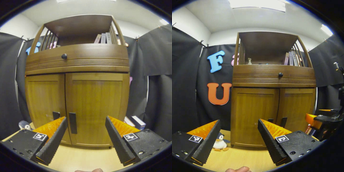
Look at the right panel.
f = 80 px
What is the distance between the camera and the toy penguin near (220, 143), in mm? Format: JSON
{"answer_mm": 356}
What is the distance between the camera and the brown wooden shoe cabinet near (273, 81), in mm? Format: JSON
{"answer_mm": 419}
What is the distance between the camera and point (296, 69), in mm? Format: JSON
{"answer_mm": 429}
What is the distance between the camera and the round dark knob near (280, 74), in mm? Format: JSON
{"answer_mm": 411}
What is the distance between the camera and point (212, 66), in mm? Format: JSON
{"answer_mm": 816}
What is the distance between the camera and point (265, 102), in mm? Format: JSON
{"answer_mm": 415}
